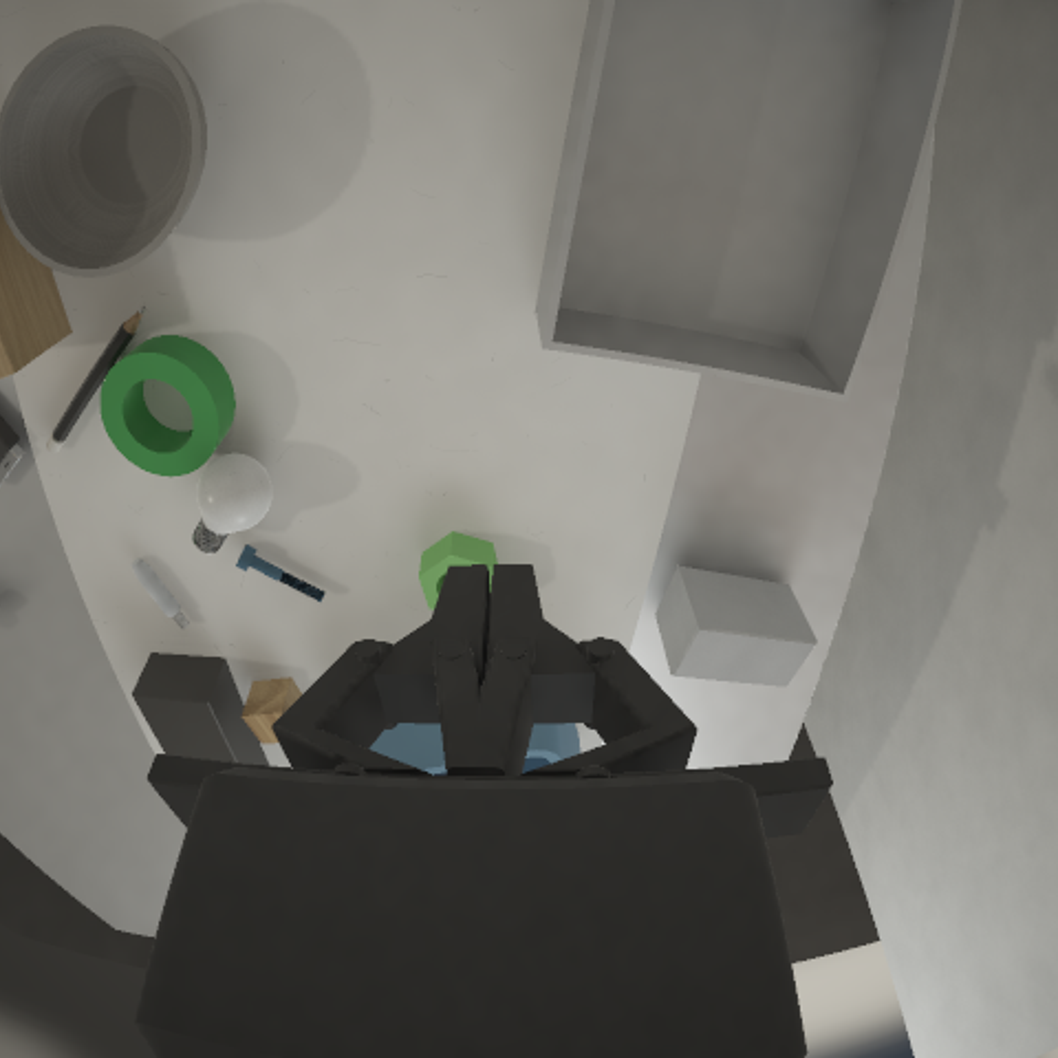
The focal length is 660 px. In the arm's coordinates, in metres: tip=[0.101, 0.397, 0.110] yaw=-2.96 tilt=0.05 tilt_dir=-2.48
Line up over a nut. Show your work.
Nut: pixel (446, 554)
Where the gripper would land: (495, 370)
Gap right in the picture ≈ -0.024 m
Gap up in the picture ≈ -0.074 m
Picture right, in the arm's axes = (cos(yaw), sin(yaw)) = (cos(-2.96), sin(-2.96)) = (-0.984, -0.181)
Picture up, in the arm's axes = (-sin(yaw), cos(yaw)) = (0.181, -0.984)
Move = gap right × picture right + gap up × picture up = -0.024 × (-0.984, -0.181) + (-0.074) × (0.181, -0.984) = (0.010, 0.077) m
Target = tip + move = (0.101, 0.397) + (0.010, 0.077) = (0.111, 0.474) m
Distance to move = √(0.010² + 0.077²) = 0.078 m
Lined up before moving (within 0.02 m)? 0.078 ≥ 0.02, so no
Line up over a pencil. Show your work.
Pencil: pixel (93, 382)
Where the gripper would land: (495, 370)
Gap right in the picture ≈ -0.165 m
Gap up in the picture ≈ 0.013 m
Picture right, in the arm's axes = (cos(yaw), sin(yaw)) = (cos(-2.96), sin(-2.96)) = (-0.984, -0.181)
Picture up, in the arm's axes = (-sin(yaw), cos(yaw)) = (0.181, -0.984)
Move = gap right × picture right + gap up × picture up = -0.165 × (-0.984, -0.181) + 0.013 × (0.181, -0.984) = (0.165, 0.017) m
Target = tip + move = (0.101, 0.397) + (0.165, 0.017) = (0.266, 0.414) m
Distance to move = √(0.165² + 0.017²) = 0.166 m
Lined up before moving (within 0.02 m)? 0.166 ≥ 0.02, so no
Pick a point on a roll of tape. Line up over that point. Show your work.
Roll of tape: pixel (139, 422)
Where the gripper would land: (495, 370)
Gap right in the picture ≈ -0.146 m
Gap up in the picture ≈ -0.006 m
Picture right, in the arm's axes = (cos(yaw), sin(yaw)) = (cos(-2.96), sin(-2.96)) = (-0.984, -0.181)
Picture up, in the arm's axes = (-sin(yaw), cos(yaw)) = (0.181, -0.984)
Move = gap right × picture right + gap up × picture up = -0.146 × (-0.984, -0.181) + (-0.006) × (0.181, -0.984) = (0.143, 0.032) m
Target = tip + move = (0.101, 0.397) + (0.143, 0.032) = (0.244, 0.429) m
Distance to move = √(0.143² + 0.032²) = 0.147 m
Lined up before moving (within 0.02 m)? 0.147 ≥ 0.02, so no
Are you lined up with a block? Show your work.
Block: pixel (732, 629)
Where the gripper would land: (495, 370)
Gap right in the picture ≈ 0.096 m
Gap up in the picture ≈ -0.102 m
Picture right, in the arm's axes = (cos(yaw), sin(yaw)) = (cos(-2.96), sin(-2.96)) = (-0.984, -0.181)
Picture up, in the arm's axes = (-sin(yaw), cos(yaw)) = (0.181, -0.984)
Move = gap right × picture right + gap up × picture up = 0.096 × (-0.984, -0.181) + (-0.102) × (0.181, -0.984) = (-0.113, 0.083) m
Target = tip + move = (0.101, 0.397) + (-0.113, 0.083) = (-0.012, 0.480) m
Distance to move = √((-0.113)² + 0.083²) = 0.140 m
Lined up (within 0.02 m)? 0.140 ≥ 0.02, so no
